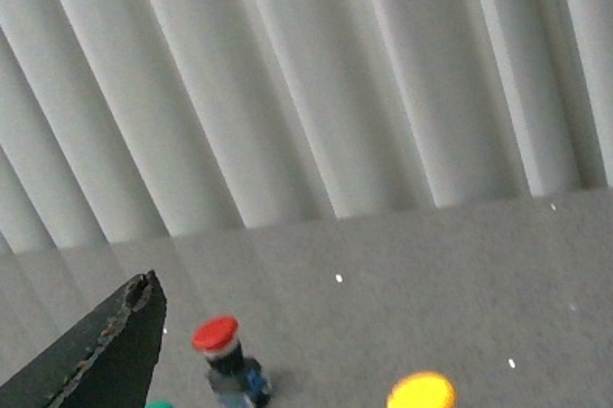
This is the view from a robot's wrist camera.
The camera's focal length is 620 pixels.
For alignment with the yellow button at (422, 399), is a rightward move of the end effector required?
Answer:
yes
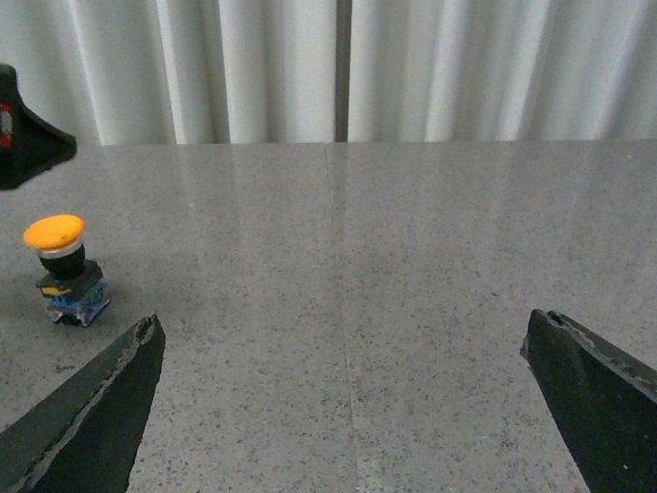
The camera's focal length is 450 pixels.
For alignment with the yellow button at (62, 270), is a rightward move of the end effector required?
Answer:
no
